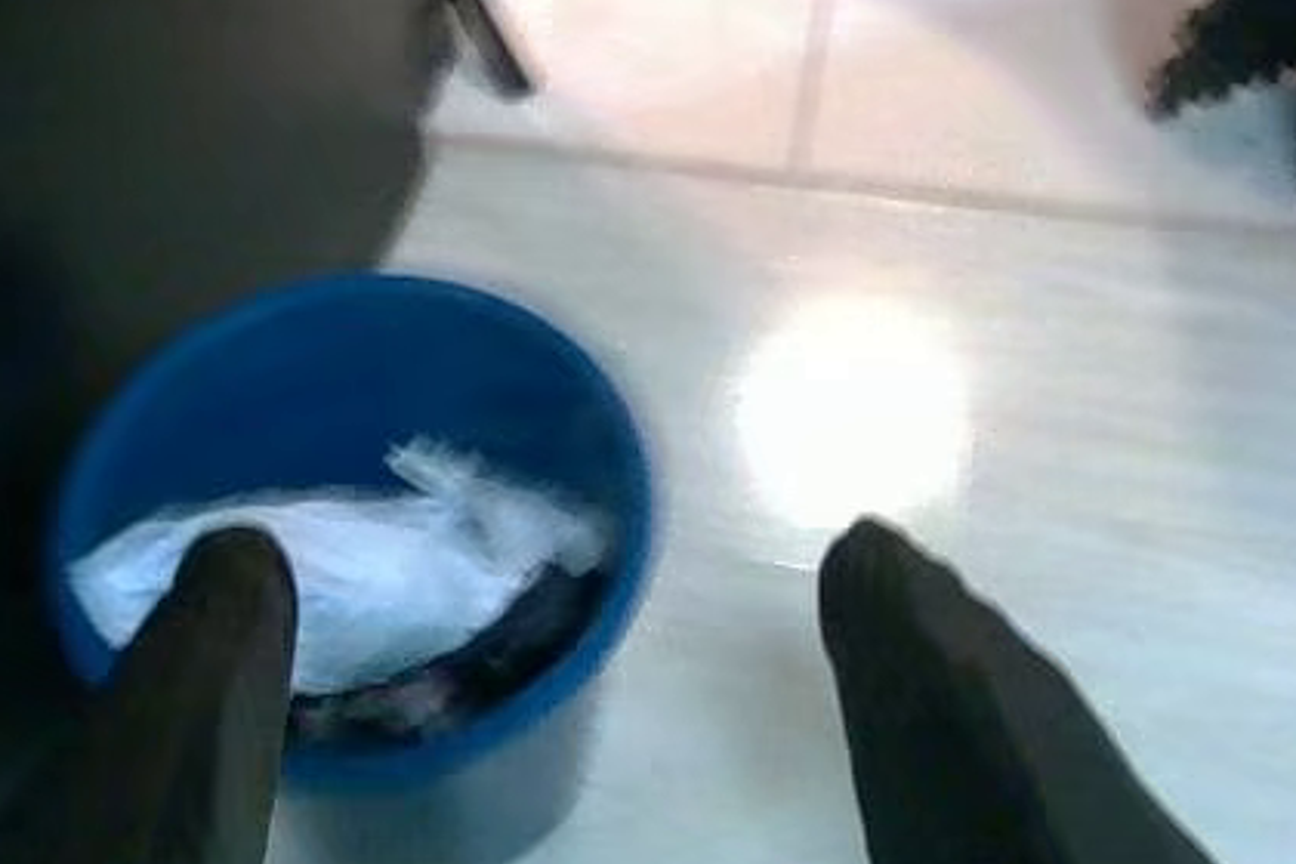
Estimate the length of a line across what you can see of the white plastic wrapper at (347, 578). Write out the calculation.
True size ≈ 9.6 cm
Edges: (323, 493), (376, 680)
Apparent size = √((376 − 323)² + (680 − 493)²) = 194 px
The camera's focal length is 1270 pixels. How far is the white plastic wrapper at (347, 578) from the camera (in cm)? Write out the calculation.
Depth = focal length × true size ÷ apparent size = 1270 × 9.6 ÷ 194 = 62.8 cm
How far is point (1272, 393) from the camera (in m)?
0.878
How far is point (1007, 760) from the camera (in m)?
0.074
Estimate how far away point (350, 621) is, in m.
0.573
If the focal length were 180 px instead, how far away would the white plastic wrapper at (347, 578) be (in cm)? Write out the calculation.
Depth = focal length × true size ÷ apparent size = 180 × 9.6 ÷ 194 = 8.9 cm
